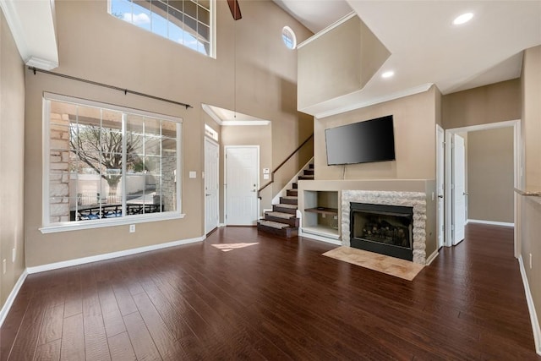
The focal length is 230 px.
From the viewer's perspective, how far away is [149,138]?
158 inches

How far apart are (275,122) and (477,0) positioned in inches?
174

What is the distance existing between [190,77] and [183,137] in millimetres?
1182

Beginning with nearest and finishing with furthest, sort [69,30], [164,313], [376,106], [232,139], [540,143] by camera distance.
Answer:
1. [164,313]
2. [540,143]
3. [69,30]
4. [376,106]
5. [232,139]

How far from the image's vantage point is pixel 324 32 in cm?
436

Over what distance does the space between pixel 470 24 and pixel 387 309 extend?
9.31 feet

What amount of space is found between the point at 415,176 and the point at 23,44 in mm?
5464

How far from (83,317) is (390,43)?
4087 millimetres

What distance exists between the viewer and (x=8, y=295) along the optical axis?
86.4 inches

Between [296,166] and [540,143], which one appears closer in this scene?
[540,143]

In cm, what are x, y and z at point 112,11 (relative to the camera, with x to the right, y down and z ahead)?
(-249, -267, 363)

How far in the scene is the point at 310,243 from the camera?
446 centimetres

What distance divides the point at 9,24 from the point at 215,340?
11.4 feet

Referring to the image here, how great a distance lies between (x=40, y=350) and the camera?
1.63 metres

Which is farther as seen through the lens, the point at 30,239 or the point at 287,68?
the point at 287,68

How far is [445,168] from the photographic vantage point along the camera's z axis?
4.10 metres

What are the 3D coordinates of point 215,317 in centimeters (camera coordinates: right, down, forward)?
(-48, 120, 201)

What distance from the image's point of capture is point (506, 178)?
590 cm

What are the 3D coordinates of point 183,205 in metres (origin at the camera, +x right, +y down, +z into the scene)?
(-1.64, 0.47, 4.30)

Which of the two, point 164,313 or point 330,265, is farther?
point 330,265

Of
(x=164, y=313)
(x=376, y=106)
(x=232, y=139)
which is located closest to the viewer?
(x=164, y=313)

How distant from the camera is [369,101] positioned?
4.27 m

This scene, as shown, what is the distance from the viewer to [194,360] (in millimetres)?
1530
